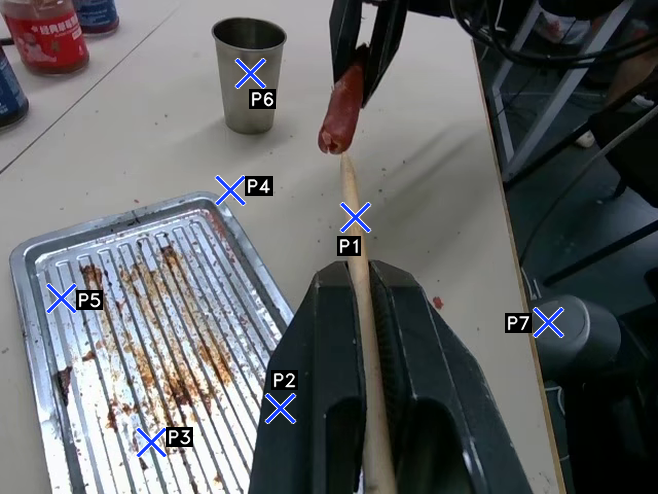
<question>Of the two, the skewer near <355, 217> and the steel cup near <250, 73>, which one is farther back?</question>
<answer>The steel cup</answer>
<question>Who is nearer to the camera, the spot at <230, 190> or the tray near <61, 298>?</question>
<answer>The tray near <61, 298></answer>
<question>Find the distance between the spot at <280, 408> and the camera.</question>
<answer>60 mm</answer>
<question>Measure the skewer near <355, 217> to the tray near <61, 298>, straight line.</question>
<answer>214 mm</answer>
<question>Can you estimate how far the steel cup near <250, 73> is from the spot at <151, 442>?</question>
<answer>279 mm</answer>
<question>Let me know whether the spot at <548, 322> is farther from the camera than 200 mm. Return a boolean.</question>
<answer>True</answer>
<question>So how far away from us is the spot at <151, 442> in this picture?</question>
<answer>199 mm</answer>
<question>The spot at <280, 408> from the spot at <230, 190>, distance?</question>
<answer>290 mm</answer>
